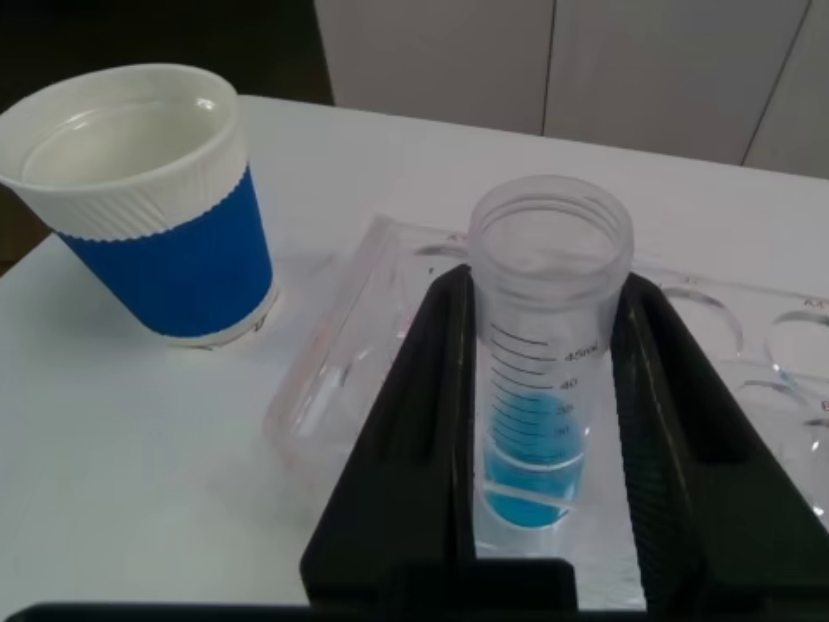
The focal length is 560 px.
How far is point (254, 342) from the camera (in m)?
0.24
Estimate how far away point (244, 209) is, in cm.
21.0
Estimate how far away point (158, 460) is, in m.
0.20
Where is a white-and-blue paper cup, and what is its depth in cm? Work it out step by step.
Position in the image: (118, 149)
Endpoints: (85, 264), (237, 108)
Span in the image = √((237 - 85)² + (264 - 108)²) = 218 px
True span ≈ 7.6 cm
Distance from the camera = focal length · true span / span in the image = 560 · 7.6 / 218 = 19.5 cm
